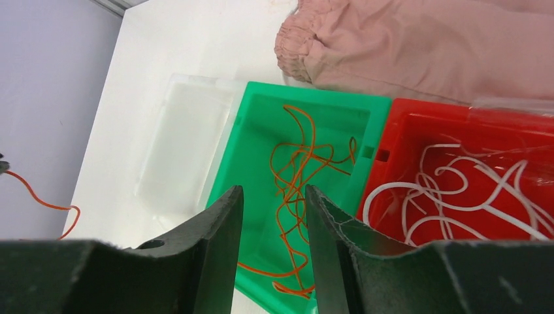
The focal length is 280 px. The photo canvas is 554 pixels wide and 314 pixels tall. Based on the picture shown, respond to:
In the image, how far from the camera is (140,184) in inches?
11.98

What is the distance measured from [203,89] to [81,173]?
0.452 m

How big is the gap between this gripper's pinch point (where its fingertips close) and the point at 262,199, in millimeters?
127

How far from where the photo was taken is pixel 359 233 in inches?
3.25

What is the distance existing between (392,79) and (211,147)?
0.767 ft

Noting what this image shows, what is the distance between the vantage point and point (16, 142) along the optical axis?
537 millimetres

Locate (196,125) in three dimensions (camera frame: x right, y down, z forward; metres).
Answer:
(-0.095, -0.040, 0.342)

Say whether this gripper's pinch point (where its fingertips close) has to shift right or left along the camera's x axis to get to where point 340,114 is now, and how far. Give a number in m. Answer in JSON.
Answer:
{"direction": "right", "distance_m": 0.048}

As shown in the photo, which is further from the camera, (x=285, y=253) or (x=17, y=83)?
(x=17, y=83)

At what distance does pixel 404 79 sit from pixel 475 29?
4.8cm

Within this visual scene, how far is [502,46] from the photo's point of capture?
0.154 m

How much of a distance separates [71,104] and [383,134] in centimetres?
67.2

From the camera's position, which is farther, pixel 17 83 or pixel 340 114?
pixel 17 83

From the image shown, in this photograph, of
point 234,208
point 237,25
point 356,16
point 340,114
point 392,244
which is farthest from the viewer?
point 237,25

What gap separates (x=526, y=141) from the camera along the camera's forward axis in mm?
135

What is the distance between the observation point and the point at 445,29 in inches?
6.88

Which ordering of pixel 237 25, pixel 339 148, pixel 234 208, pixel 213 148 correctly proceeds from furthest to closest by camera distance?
1. pixel 237 25
2. pixel 213 148
3. pixel 339 148
4. pixel 234 208

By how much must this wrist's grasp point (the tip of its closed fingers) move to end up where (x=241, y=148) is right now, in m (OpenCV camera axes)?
(-0.027, -0.024, 0.086)

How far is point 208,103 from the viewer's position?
0.347 m

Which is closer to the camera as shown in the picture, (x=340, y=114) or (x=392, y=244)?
(x=392, y=244)

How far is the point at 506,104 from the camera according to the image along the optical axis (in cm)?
13.5

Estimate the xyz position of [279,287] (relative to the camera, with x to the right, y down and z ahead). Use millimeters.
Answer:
(3, 106, 230)

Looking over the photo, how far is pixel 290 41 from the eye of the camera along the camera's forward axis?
247mm

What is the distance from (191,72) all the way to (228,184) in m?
0.261

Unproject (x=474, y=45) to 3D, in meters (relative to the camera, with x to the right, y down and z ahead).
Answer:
(0.117, -0.066, 0.165)

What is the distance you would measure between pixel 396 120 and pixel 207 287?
0.136 metres

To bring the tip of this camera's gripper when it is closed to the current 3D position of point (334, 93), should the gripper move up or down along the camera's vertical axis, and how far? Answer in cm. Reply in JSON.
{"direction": "up", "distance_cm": 6.0}
